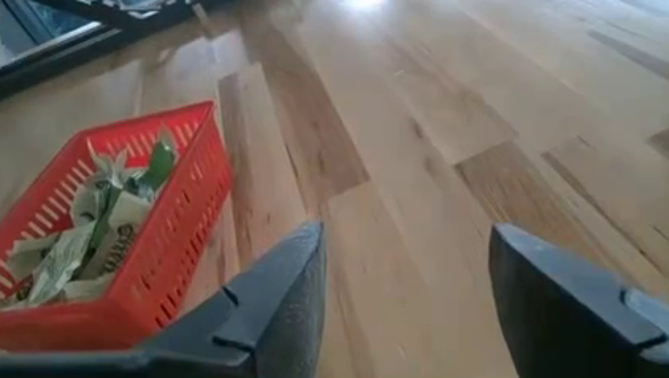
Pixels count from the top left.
In this image, the depth of the point at 373,15 is roughly 486 millimetres.
In the depth comparison of the point at 224,26 and the point at 341,261, the closer one is the point at 341,261.
For the point at 625,313 versus the point at 447,121, the deeper object is the point at 447,121.
The distance from the camera to the point at 40,272 comes out to 279 millimetres.
Along the camera's viewing axis, the point at 203,35 is 598 millimetres out.
Between the point at 203,35 and the point at 224,26, the distance is 26 millimetres.
The segment joining the point at 373,15 and the point at 625,313 has a length of 458 millimetres.
